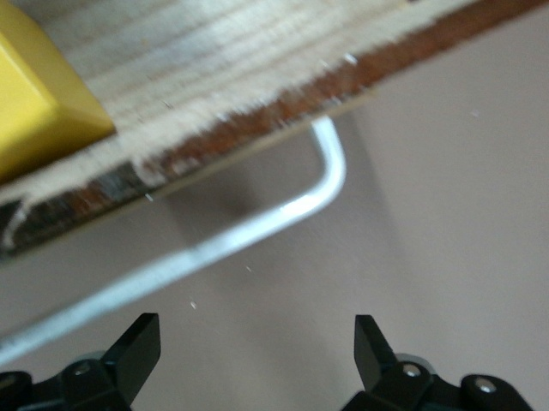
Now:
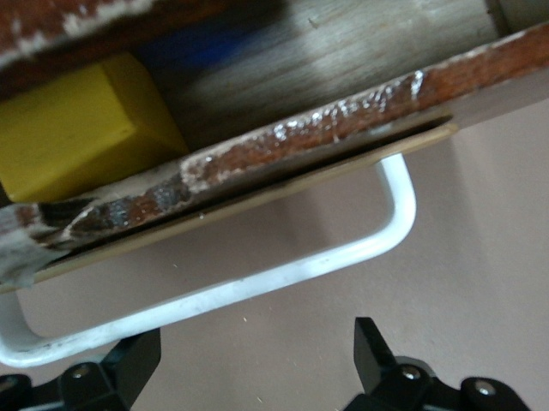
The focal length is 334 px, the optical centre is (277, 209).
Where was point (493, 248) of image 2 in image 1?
[371, 101]
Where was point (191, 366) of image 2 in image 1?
[94, 256]
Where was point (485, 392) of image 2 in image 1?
on the gripper
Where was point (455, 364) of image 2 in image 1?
[346, 210]
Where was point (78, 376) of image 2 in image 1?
on the gripper
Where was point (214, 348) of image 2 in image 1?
[115, 233]
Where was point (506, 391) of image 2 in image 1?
on the gripper
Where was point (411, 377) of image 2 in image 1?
on the gripper
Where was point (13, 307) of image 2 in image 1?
out of view
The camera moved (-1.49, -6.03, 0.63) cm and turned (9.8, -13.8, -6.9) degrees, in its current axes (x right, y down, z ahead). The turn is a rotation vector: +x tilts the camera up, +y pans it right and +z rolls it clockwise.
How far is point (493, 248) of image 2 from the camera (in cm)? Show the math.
Same point in image 1: (371, 101)
Lens distortion: small
Without the rotation = (371, 101) rotated by (-9.8, 13.8, 6.9) degrees = (470, 171)
Disparity in y = 171 − 248 = -77 px
Pixels from centre = 171 − 209 = -38 px
Depth = (focal length × move down − pixels from centre × move ahead) ÷ disparity = (334 × (-6.03) − (-38) × 0.63) ÷ (-77) = (-2014.02 − (-23.94)) ÷ (-77) = -1990.08 ÷ (-77) = 25.8 cm
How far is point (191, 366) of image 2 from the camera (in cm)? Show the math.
Same point in image 1: (94, 256)
Lens distortion: small
Without the rotation = (94, 256) rotated by (-9.8, 13.8, 6.9) degrees = (177, 292)
Disparity in y = 292 − 366 = -74 px
Pixels from centre = 292 − 209 = 83 px
Depth = (focal length × move down − pixels from centre × move ahead) ÷ disparity = (334 × (-6.03) − 83 × 0.63) ÷ (-74) = (-2014.02 − 52.29) ÷ (-74) = -2066.31 ÷ (-74) = 27.9 cm
